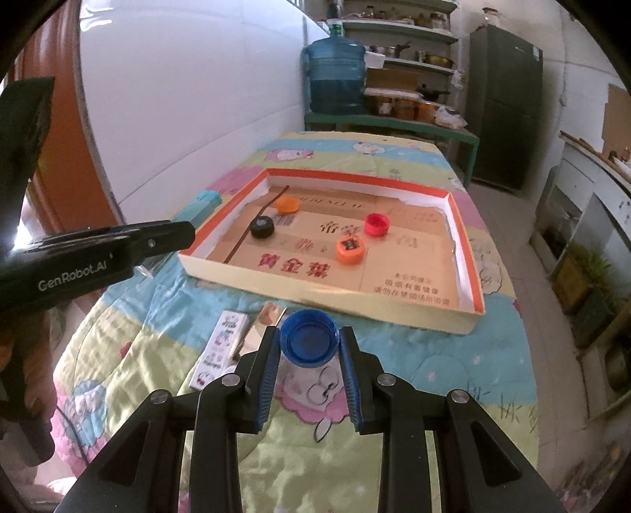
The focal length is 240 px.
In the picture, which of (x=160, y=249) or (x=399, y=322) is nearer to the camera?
(x=160, y=249)

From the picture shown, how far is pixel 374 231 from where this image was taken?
27.2 cm

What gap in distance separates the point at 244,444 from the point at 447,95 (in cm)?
243.4

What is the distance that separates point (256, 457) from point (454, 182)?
54.0cm

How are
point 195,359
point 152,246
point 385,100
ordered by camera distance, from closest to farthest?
point 152,246, point 195,359, point 385,100

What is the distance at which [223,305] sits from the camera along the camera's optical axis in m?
0.22

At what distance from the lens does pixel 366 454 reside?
0.12 metres

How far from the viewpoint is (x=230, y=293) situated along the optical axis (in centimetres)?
22.7

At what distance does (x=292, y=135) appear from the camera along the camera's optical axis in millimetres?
683

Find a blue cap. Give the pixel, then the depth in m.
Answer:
[308,338], 0.121 m

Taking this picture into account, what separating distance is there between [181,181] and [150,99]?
16.3cm

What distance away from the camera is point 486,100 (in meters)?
1.14

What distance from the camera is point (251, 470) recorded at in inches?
4.64

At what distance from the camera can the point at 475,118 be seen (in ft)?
4.41

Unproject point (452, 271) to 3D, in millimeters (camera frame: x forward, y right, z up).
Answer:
(237, 155, -1)

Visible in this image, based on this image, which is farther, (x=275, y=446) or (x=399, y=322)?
(x=399, y=322)

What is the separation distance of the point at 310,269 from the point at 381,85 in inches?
43.87

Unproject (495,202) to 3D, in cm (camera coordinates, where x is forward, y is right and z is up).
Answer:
(142.5, 141.8, 51.9)
